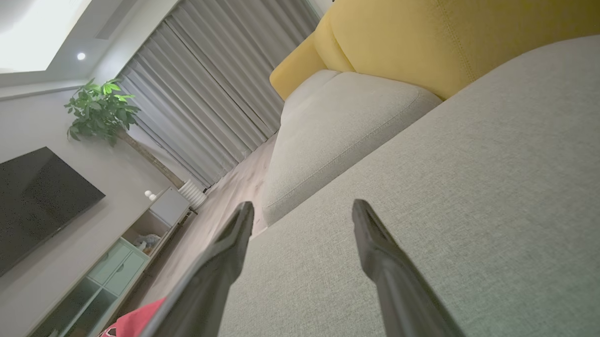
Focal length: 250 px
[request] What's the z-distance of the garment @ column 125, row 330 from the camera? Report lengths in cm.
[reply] roughly 35.6 cm
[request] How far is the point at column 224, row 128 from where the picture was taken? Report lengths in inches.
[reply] roughly 147.0 in
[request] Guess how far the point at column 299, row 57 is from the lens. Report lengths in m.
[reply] roughly 2.654 m
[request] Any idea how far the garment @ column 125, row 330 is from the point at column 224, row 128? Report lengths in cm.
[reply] roughly 358.8 cm
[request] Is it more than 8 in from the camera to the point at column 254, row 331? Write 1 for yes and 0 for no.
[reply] 1
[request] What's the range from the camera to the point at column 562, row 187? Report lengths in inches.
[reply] roughly 6.7 in
